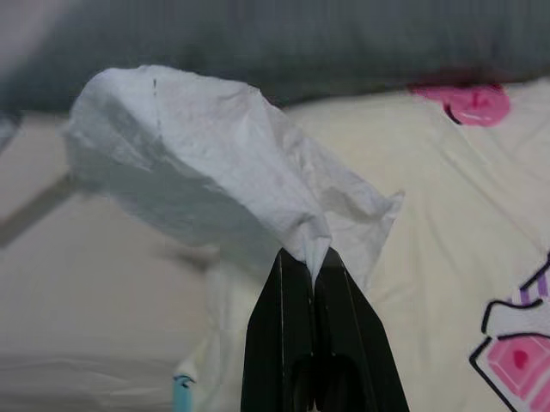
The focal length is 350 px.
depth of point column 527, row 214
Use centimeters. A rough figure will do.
21 cm.
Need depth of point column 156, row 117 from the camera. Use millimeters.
97 mm.
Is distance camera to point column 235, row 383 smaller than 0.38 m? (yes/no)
Yes.
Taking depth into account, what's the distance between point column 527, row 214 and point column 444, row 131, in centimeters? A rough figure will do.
8 cm.
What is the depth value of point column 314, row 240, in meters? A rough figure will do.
0.09 m.
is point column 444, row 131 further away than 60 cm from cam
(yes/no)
No.
